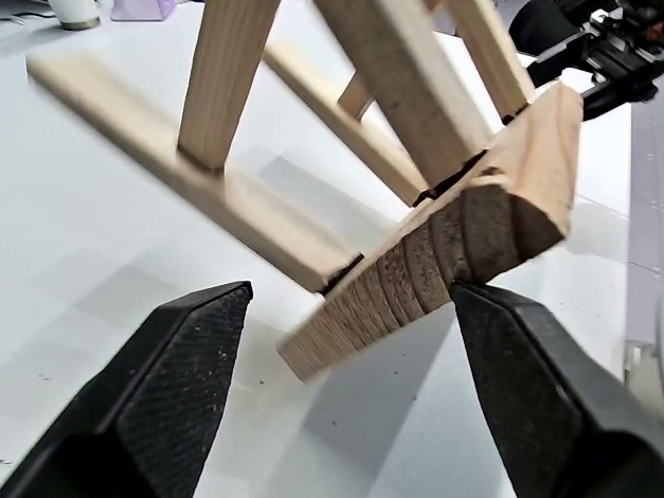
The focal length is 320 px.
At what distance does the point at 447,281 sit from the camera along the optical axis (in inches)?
3.65

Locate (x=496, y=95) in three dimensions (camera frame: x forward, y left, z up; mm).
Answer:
(212, -107, 99)

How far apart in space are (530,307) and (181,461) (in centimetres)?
7.7

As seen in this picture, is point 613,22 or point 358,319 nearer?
point 358,319

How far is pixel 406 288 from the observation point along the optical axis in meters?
0.105

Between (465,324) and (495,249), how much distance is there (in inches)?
0.83

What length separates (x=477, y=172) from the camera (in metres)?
0.082

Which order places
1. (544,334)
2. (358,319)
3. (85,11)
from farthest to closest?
(85,11), (358,319), (544,334)

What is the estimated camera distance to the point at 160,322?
0.216ft

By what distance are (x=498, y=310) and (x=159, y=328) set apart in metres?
0.070

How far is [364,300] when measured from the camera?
0.122 metres

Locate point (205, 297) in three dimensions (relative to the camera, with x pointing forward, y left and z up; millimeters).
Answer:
(80, 31, -12)

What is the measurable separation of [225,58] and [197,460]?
4.93 inches

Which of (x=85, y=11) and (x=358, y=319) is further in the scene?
(x=85, y=11)

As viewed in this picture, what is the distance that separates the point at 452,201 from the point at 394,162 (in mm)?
177

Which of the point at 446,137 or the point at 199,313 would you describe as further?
the point at 446,137

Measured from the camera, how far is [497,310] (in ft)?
0.224

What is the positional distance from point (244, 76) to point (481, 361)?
0.410ft

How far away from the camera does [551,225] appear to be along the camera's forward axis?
7.0 centimetres

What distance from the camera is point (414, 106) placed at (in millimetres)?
97

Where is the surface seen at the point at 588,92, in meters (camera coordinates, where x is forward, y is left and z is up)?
(0.247, -0.196, 0.119)

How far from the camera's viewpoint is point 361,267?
0.413ft

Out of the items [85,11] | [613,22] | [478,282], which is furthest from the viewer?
[85,11]
